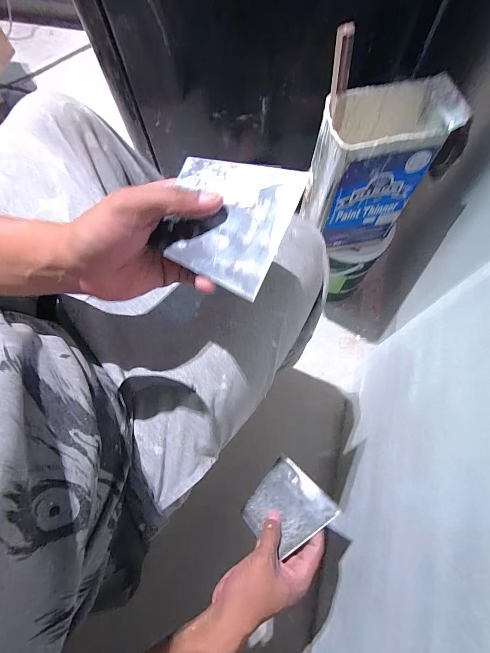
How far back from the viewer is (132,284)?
0.867 ft

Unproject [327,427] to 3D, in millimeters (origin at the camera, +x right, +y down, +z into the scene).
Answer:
(194, 237, 746)

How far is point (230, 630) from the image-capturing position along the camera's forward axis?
330 mm

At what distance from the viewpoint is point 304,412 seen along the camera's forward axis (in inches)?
30.28

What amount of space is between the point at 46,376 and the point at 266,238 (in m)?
0.219

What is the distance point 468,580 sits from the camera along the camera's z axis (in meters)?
0.257

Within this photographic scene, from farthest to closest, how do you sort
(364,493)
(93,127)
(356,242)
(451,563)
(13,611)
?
(356,242) > (364,493) > (93,127) > (451,563) > (13,611)

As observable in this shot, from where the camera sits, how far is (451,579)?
0.892 ft

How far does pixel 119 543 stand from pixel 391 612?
0.315 m

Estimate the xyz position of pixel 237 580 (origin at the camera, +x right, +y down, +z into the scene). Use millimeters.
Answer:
(-9, 291, 362)

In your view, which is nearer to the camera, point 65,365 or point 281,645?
point 65,365

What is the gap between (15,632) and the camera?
7.07 inches

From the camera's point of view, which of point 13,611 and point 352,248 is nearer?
point 13,611

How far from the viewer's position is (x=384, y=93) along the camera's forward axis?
451 millimetres

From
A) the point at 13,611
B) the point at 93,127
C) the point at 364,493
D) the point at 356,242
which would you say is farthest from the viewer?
the point at 356,242

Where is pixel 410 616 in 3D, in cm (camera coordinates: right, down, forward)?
(16.8, 29.3, 32.0)

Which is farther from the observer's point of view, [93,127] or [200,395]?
[93,127]

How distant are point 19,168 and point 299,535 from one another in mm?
570

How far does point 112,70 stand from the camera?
0.680m

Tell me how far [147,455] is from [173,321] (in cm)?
14.0

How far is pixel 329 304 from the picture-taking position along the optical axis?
2.722ft

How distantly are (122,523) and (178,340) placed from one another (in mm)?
211

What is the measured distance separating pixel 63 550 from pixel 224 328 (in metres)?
0.213
